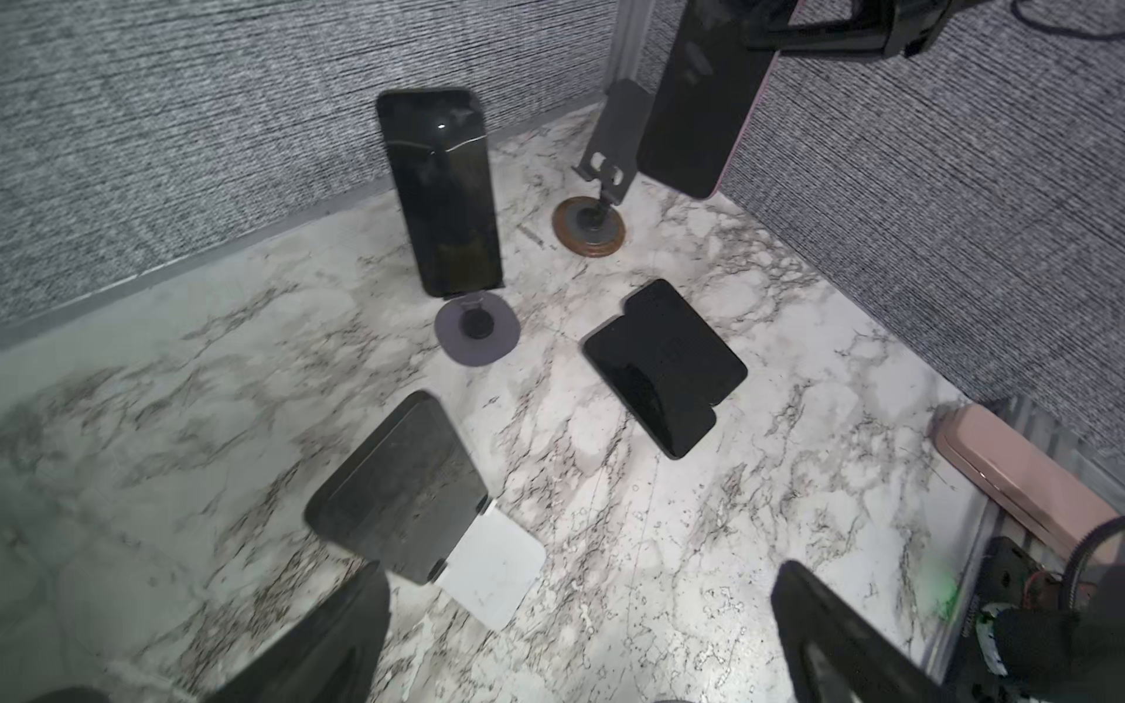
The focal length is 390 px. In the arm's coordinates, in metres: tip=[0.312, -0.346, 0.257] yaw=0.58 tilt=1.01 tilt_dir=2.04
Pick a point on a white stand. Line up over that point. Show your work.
White stand: at (495, 566)
Going straight down, the gripper lands at: (517, 602)
Error right in the picture ≈ -0.018 m
Error up in the picture ≈ 0.023 m
Picture right, in the arm's axes = (cos(yaw), sin(yaw)) = (cos(0.58), sin(0.58)) = (0.836, 0.548)
Picture up, in the arm's axes = (-sin(yaw), cos(yaw)) = (-0.548, 0.836)
Move = error right * picture right + error up * picture up = -0.018 * (0.836, 0.548) + 0.023 * (-0.548, 0.836) = (-0.028, 0.009) m
Goal = tip + move = (0.312, -0.346) + (-0.028, 0.009) = (0.284, -0.337) m
Length of the move = sqrt((-0.028)^2 + 0.009^2) = 0.029 m
Already lined up (within 0.02 m)? 0.029 >= 0.02, so no
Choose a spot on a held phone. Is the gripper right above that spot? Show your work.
Held phone: at (701, 103)
Going straight down, the gripper lands at: (517, 602)
Error right in the picture ≈ 0.096 m
Error up in the picture ≈ 0.281 m
Picture right, in the arm's axes = (cos(yaw), sin(yaw)) = (cos(0.58), sin(0.58)) = (0.836, 0.548)
Picture up, in the arm's axes = (-sin(yaw), cos(yaw)) = (-0.548, 0.836)
Move = error right * picture right + error up * picture up = 0.096 * (0.836, 0.548) + 0.281 * (-0.548, 0.836) = (-0.074, 0.288) m
Goal = tip + move = (0.312, -0.346) + (-0.074, 0.288) = (0.238, -0.058) m
Length of the move = sqrt((-0.074)^2 + 0.288^2) = 0.297 m
Lined up (within 0.02 m)? 0.297 >= 0.02, so no
